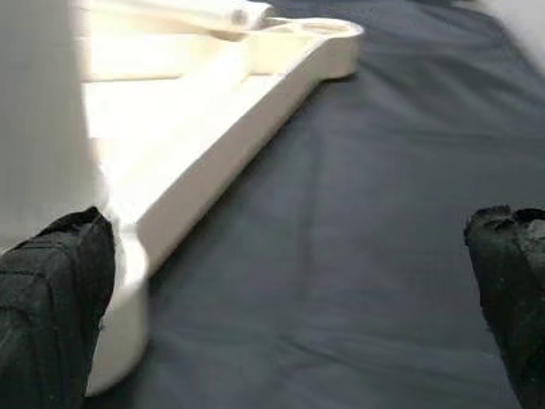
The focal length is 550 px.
Now find how far the spot at pixel (471, 46) is from the spot at pixel (278, 50). In metres, please.
0.277 meters
Find the depth of the spot at pixel (431, 157). In metres, please.
0.362 meters
Who's closer to the camera, the spot at pixel (298, 253) or the spot at pixel (323, 342)?
The spot at pixel (323, 342)
Is the spot at pixel (298, 115) further away from the camera than the spot at pixel (96, 273)?
Yes
How far away does the spot at pixel (471, 46) sit from the point where this was shot? In metres, please.
0.588 meters
Estimate the distance from the camera to the spot at pixel (278, 50). In metres, please.
0.416 meters
